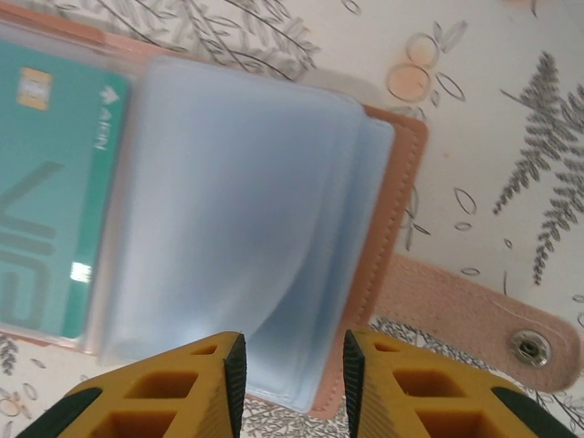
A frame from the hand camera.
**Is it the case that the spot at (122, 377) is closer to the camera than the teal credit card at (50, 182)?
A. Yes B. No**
A

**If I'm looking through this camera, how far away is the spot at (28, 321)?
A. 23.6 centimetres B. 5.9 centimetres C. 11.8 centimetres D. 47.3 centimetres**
C

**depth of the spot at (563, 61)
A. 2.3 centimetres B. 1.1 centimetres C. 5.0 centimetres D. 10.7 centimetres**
D

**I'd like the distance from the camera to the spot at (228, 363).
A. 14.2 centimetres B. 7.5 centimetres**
B

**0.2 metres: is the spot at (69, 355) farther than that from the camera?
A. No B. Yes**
A

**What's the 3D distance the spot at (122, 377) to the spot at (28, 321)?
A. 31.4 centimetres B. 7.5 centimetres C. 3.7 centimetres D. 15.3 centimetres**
B

